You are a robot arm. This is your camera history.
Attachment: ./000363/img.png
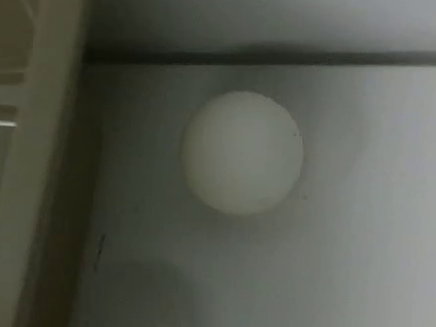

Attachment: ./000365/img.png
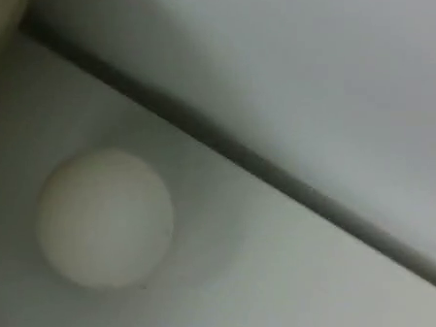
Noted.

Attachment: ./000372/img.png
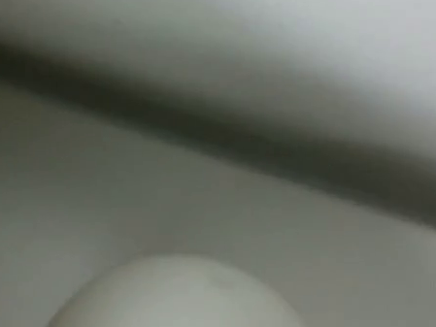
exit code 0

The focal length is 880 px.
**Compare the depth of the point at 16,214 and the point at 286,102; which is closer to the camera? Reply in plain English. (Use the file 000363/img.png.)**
That's the point at 16,214.

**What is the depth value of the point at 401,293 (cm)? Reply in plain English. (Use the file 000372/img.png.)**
The point at 401,293 sits about 14.3 cm away.

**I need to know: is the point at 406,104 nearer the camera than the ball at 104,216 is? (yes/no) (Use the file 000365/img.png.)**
yes

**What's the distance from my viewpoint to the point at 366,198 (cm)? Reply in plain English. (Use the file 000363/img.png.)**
Roughly 29.5 cm from the viewpoint.

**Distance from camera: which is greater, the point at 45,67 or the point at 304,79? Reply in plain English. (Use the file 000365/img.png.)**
The point at 45,67 is further away.

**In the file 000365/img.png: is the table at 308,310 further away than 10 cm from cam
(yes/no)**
yes

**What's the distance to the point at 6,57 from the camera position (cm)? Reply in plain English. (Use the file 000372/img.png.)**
Looks like 16.8 cm.

